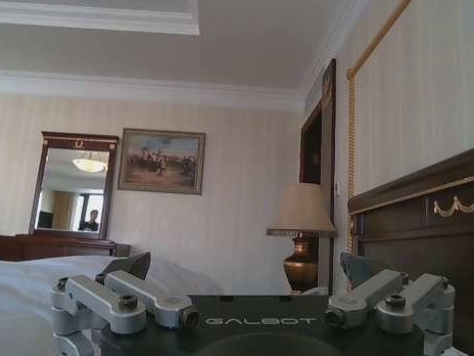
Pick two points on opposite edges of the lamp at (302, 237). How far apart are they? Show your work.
Actual size ≈ 53.9 cm
Endpoints: (285, 190), (317, 276)
Size in pixels = √((317 - 285)² + (276 - 190)²) = 92 px
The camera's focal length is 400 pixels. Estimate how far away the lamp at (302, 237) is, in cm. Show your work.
Distance = focal length × actual size / size in pixels = 400 × 53.9 / 92 = 234.3 cm
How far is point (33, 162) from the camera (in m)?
3.814
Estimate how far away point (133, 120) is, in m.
3.910
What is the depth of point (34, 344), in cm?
79.2
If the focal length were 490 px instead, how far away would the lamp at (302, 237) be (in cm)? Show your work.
Distance = focal length × actual size / size in pixels = 490 × 53.9 / 92 = 287.1 cm
